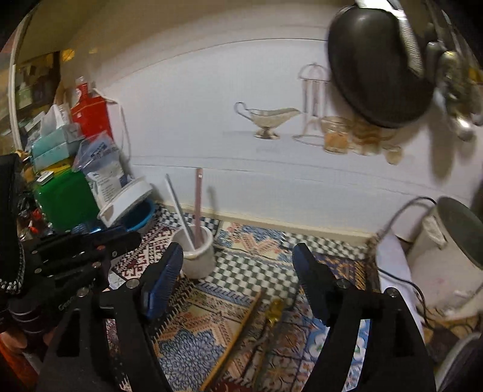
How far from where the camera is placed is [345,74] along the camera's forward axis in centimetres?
20.1

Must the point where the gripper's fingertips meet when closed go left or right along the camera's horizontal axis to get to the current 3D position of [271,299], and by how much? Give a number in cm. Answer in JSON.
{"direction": "right", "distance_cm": 6.7}

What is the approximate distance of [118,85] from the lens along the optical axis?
395 millimetres

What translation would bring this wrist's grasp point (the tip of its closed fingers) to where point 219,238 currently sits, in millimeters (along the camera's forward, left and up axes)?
(362, 49, -69)

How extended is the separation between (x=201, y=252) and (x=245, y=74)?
1.170 feet

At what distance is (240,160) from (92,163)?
0.396 m

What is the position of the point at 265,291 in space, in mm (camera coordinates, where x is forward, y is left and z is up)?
(346, -59, -190)

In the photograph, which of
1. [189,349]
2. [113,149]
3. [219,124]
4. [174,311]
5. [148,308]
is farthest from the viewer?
[113,149]

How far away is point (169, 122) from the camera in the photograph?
42.2 centimetres

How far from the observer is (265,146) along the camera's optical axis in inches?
14.96

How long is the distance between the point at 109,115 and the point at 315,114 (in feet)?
2.006

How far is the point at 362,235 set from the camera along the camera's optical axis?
15.43 inches

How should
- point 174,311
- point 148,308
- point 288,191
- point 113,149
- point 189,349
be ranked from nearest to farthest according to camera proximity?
point 148,308
point 189,349
point 174,311
point 288,191
point 113,149

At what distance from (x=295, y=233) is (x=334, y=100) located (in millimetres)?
328

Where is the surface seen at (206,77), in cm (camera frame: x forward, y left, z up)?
(33.2, 6.6, 26.0)

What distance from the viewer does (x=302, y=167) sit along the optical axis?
0.377 metres

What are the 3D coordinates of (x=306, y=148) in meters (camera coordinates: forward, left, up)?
(0.350, -0.141, 0.104)

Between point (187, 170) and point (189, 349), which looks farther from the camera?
point (187, 170)

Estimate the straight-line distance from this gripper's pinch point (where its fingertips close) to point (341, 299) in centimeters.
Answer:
8.0

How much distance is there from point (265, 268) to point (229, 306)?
0.124 m

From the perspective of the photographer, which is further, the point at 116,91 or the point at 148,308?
the point at 116,91

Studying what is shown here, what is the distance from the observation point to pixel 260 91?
318 mm

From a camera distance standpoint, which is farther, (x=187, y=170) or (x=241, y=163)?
(x=187, y=170)

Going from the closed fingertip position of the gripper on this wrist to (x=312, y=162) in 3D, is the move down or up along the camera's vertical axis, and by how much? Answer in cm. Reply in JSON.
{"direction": "up", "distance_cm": 11.3}

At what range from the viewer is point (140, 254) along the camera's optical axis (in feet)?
1.455

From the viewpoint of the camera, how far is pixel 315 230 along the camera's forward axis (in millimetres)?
435

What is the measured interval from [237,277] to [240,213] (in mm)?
179
